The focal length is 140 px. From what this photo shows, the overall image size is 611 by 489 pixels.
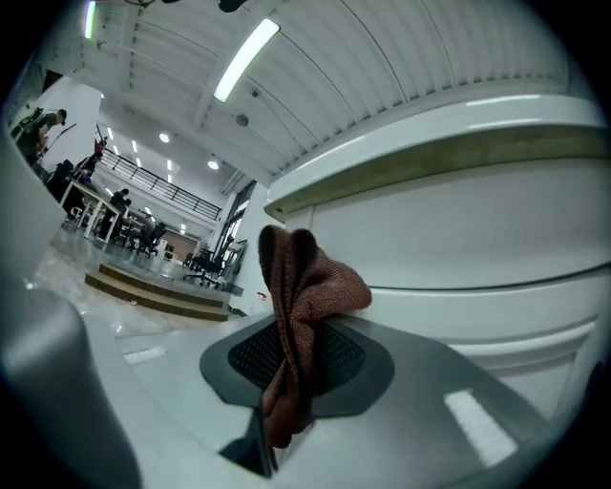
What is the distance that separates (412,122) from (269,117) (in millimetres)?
2571

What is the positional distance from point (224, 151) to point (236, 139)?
0.32 meters

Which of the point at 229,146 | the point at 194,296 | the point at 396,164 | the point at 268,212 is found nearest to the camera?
the point at 396,164

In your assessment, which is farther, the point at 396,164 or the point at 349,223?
the point at 349,223

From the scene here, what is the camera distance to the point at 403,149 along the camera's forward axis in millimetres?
91

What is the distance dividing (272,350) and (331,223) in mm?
126

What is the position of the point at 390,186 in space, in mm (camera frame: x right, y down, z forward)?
(82, -50, 121)

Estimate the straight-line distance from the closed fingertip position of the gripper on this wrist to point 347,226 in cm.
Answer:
8.8

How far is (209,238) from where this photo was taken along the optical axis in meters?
6.06

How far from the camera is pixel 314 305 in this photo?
8.5cm

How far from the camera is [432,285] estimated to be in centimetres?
7.4

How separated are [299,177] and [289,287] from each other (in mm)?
142

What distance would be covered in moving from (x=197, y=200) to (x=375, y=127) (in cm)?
714.5

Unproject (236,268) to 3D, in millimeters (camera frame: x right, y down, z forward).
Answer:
(-1394, 597, 2765)

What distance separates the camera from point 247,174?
9.173 feet

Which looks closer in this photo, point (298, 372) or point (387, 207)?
point (298, 372)

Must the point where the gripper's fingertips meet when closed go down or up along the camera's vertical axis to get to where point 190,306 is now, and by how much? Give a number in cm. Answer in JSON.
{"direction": "down", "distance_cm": 76.9}

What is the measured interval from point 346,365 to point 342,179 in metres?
0.15

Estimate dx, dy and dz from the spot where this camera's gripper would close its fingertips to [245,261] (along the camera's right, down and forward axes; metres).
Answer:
(-1.152, 0.372, 2.617)

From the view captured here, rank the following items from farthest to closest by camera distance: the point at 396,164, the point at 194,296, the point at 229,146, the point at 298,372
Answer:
the point at 229,146
the point at 194,296
the point at 396,164
the point at 298,372

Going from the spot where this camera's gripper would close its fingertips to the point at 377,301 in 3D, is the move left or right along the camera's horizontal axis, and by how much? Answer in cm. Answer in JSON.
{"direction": "right", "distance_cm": 6.1}

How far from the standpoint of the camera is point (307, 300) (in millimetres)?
86

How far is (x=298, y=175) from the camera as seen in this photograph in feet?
0.60

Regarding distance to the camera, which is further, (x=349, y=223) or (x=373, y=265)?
(x=349, y=223)

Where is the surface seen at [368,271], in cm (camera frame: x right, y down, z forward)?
(5.1, 2.6, 10.9)

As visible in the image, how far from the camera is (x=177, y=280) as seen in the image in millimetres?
1826

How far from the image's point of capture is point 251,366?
6.0 centimetres
